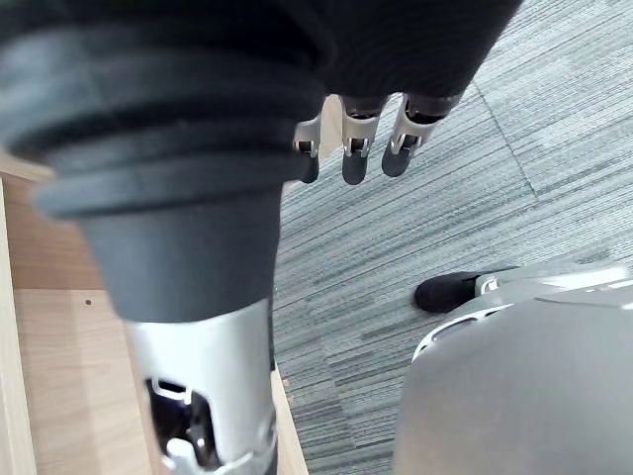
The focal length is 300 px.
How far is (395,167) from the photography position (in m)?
0.169

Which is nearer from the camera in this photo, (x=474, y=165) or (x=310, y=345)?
(x=474, y=165)

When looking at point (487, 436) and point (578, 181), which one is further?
point (578, 181)

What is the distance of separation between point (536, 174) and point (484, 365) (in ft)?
1.892

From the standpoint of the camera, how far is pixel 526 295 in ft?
0.744

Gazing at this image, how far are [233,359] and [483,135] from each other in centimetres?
64.9

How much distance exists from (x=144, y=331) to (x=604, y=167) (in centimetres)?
68.4

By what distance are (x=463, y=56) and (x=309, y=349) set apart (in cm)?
63.4

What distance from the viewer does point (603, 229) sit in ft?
1.538

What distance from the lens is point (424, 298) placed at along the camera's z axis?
1.811 feet

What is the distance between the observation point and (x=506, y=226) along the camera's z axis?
523 mm

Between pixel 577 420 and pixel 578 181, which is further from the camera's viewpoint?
pixel 578 181

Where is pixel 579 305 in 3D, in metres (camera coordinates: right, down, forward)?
(0.072, 0.015, 0.078)

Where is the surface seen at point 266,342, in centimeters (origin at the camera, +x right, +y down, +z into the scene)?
(-1.1, 2.3, 7.4)

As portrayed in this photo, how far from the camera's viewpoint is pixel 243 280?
6.3cm

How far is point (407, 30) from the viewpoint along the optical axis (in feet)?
0.203

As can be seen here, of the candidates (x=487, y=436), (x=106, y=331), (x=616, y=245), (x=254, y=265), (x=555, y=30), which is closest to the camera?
(x=254, y=265)

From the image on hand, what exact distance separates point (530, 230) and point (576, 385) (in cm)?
55.2

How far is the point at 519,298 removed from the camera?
0.715 feet

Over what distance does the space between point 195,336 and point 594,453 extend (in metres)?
0.095

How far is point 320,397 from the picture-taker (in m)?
0.623

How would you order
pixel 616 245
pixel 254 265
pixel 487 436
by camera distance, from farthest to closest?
pixel 616 245 → pixel 487 436 → pixel 254 265

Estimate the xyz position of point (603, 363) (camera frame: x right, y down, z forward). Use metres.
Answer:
(0.062, 0.024, 0.061)
